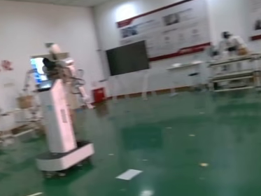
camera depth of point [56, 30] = 8.3 m
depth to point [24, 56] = 7.2 m
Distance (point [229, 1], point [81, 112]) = 4.7 m
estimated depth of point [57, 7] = 8.4 m
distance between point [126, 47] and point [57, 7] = 2.5 m
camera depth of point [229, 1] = 7.1 m
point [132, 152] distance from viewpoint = 3.7 m
